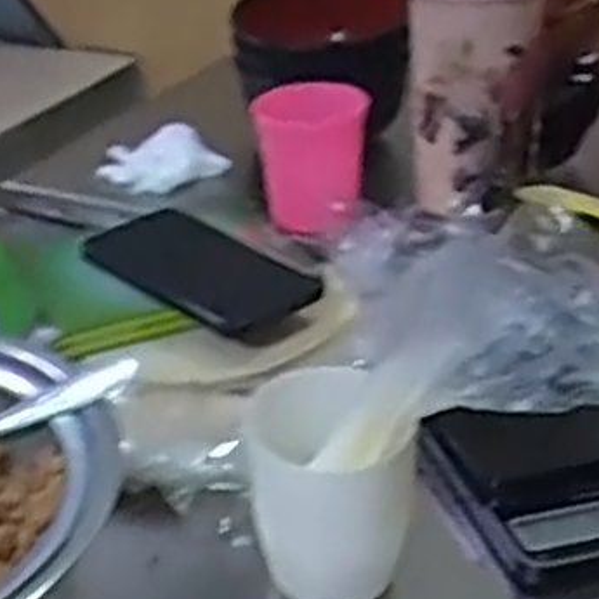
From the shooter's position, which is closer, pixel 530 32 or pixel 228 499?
pixel 228 499

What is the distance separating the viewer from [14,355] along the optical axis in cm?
53.4

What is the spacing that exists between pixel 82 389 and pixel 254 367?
17.4cm

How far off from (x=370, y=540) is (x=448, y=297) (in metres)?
0.12

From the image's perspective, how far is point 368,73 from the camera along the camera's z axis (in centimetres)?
90.7

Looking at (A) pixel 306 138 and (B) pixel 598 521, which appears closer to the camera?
(B) pixel 598 521

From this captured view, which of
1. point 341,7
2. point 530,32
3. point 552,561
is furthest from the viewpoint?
point 341,7

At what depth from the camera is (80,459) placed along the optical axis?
471 millimetres

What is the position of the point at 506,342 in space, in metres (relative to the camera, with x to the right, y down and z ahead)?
(0.082, 0.018, 0.472)

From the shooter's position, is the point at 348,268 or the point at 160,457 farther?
the point at 348,268

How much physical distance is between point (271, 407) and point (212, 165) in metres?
0.40

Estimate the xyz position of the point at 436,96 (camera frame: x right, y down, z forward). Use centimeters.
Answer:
(8.7, -12.9, 75.6)

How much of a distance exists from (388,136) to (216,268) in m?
0.28

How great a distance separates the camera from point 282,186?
0.80m

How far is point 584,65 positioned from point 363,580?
1.488ft

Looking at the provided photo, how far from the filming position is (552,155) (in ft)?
3.06

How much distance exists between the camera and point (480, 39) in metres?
0.73

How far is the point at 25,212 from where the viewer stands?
926mm

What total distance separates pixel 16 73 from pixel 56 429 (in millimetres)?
1563

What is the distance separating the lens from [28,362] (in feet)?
1.75

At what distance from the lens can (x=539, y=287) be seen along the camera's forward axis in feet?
1.49

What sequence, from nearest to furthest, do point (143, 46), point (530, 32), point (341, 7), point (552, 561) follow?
point (552, 561), point (530, 32), point (341, 7), point (143, 46)

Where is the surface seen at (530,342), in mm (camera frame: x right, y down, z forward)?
(91, 17, 467)
